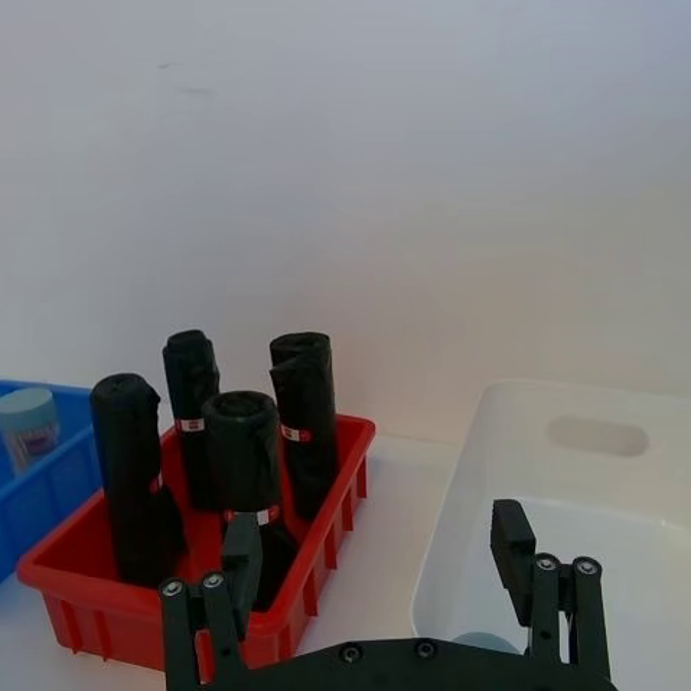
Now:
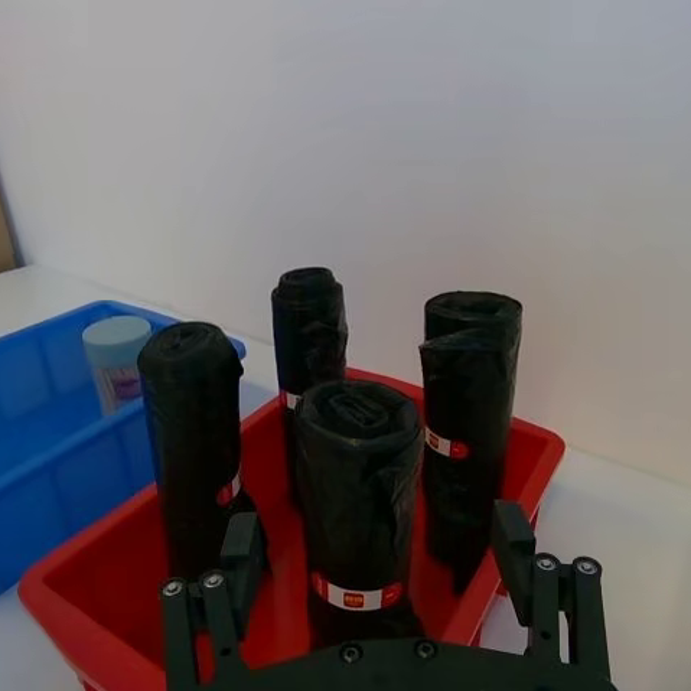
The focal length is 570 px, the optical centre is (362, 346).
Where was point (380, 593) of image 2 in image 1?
[266, 512]
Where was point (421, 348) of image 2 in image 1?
[271, 371]
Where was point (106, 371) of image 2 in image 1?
[18, 434]
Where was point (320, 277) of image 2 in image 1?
[196, 336]
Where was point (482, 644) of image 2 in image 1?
[338, 561]
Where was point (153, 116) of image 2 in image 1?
[20, 221]
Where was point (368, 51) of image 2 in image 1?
[205, 172]
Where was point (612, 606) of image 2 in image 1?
[418, 523]
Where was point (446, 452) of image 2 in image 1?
[297, 438]
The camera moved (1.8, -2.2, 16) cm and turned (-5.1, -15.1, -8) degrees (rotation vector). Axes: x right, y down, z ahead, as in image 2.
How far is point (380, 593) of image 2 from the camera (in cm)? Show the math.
Match in image 1: (266, 512)
Lens distortion: small
Without the rotation = (266, 512) rotated by (5.1, 15.1, 8) degrees = (399, 452)
Disparity in y = 452 - 593 = -141 px
Pixels from centre = 452 - 346 = 106 px
Depth = (focal length * move down - pixels from centre * move ahead) / disparity = (570 * (-2.2) - 106 * 16) / (-141) = (-1254 - 1696) / (-141) = -2950 / (-141) = 20.9 cm
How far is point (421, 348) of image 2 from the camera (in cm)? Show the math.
Match in image 1: (271, 371)
Lens distortion: small
Without the rotation = (271, 371) rotated by (5.1, 15.1, 8) degrees = (423, 318)
Disparity in y = 318 - 348 = -30 px
Pixels from centre = 318 - 346 = -28 px
Depth = (focal length * move down - pixels from centre * move ahead) / disparity = (570 * (-2.2) - (-28) * 16) / (-30) = (-1254 - (-448)) / (-30) = -806 / (-30) = 26.9 cm
